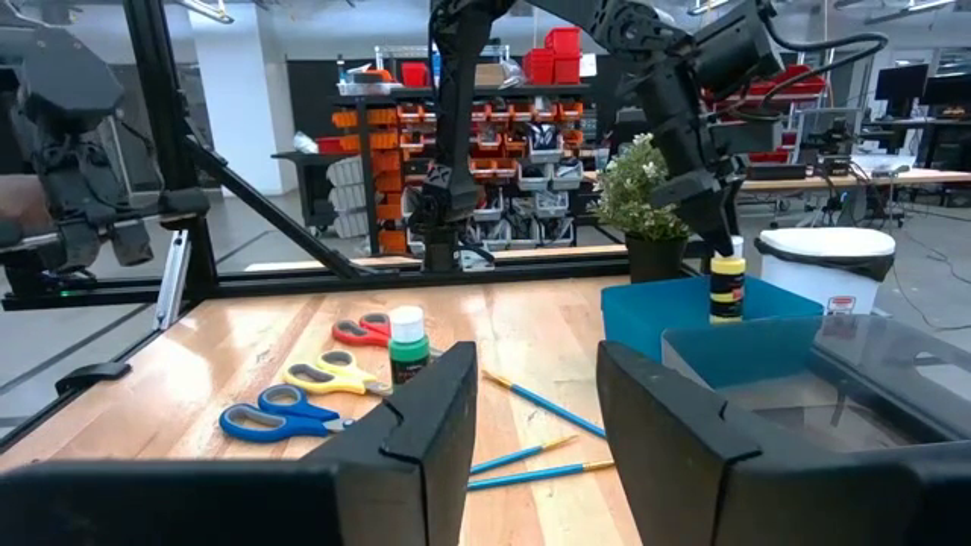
[request] By how much should the gripper move forward to bring its tips level with the bottle seen at column 410, row 348? (in centimetres) Just the number.
[reply] 25.1
[request] Is the cap seen at column 405, row 316 left or right of the gripper, and by how much? (in centimetres) Just the number. Count left as positive.
[reply] 7.7
[request] How far do I shift left or right to line up with the bottle seen at column 410, row 348? (in centimetres) Just the number. Count left as positive.
[reply] 7.3
